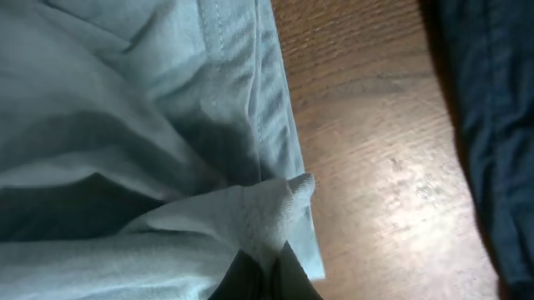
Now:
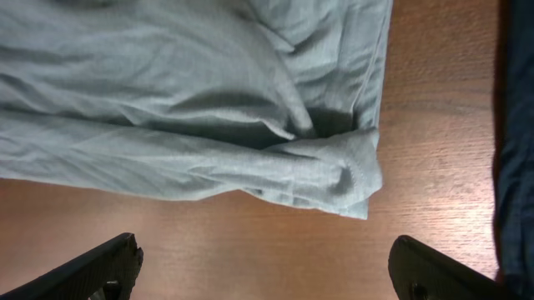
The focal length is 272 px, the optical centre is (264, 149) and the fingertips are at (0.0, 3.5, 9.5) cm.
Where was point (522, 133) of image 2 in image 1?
[484, 95]
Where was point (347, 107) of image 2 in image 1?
[239, 115]
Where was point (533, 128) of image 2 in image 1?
[492, 86]
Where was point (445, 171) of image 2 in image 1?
[403, 173]
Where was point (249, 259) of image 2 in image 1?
out of view
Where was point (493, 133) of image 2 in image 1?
[445, 107]
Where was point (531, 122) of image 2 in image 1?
[489, 78]
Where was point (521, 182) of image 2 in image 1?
[496, 161]
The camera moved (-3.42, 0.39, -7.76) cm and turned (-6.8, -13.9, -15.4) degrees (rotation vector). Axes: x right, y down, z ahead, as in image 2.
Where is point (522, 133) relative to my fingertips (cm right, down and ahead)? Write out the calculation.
Match in image 1: (484, 95)
Lens distortion: small
Corrected for the turn = (484, 95) rotated by (6.8, 13.9, 15.4) degrees = (645, 131)
Shift in x = 645 - 522 = 123 px
Pixels from centre = 645 - 264 = 381 px
Depth = (focal length × move right - pixels from centre × move ahead) / shift = (272 × (-3.42) - 381 × (-7.76)) / 123 = (-930.24 - (-2956.56)) / 123 = 2026.32 / 123 = 16.5 cm
Right of the camera ≈ 15.9 cm
Down from the camera ≈ -1.0 cm
From the fingertips = (right, down, depth) - fingertips = (15.9, -1.0, 16.5) - (0.0, 3.5, 9.5) = (15.9, -4.5, 7.0) cm
Between the fingers? no
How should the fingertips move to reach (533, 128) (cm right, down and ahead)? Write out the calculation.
Match in image 1: (492, 86)
Lens distortion: small
Corrected for the turn = (492, 86) rotated by (6.8, 13.9, 15.4) degrees = (664, 122)
Shift in x = 664 - 533 = 131 px
Pixels from centre = 664 - 264 = 400 px
Depth = (focal length × move right - pixels from centre × move ahead) / shift = (272 × (-3.42) - 400 × (-7.76)) / 131 = (-930.24 - (-3104)) / 131 = 2173.76 / 131 = 16.6 cm
Right of the camera ≈ 16.6 cm
Down from the camera ≈ -1.3 cm
From the fingertips = (right, down, depth) - fingertips = (16.6, -1.3, 16.6) - (0.0, 3.5, 9.5) = (16.6, -4.8, 7.1) cm
Between the fingers? no
